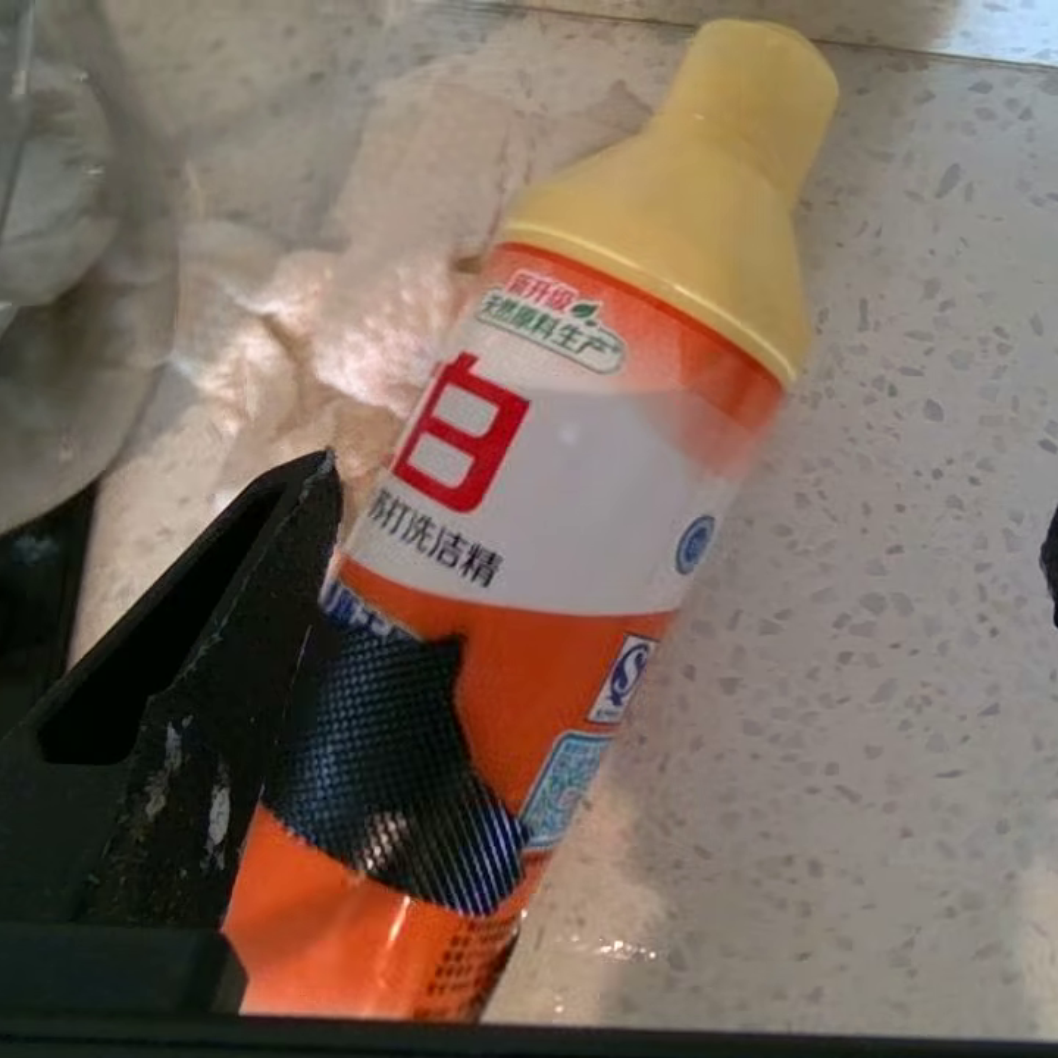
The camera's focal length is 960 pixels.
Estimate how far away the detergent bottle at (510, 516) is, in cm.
14.8
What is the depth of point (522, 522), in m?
0.137
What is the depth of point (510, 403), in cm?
13.8
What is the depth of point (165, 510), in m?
0.203
